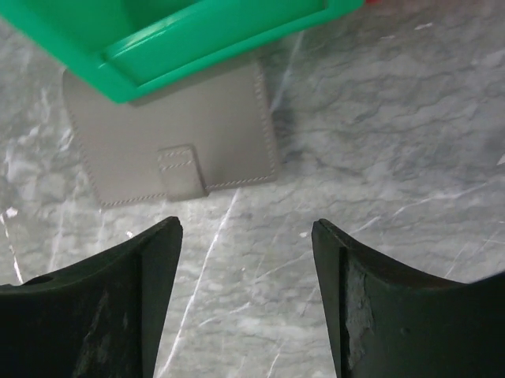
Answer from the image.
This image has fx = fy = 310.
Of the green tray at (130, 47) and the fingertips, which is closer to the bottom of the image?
the fingertips
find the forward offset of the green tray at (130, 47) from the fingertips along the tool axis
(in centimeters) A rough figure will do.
4 centimeters
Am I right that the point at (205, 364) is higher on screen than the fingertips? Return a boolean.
false
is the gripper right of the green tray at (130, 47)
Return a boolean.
true
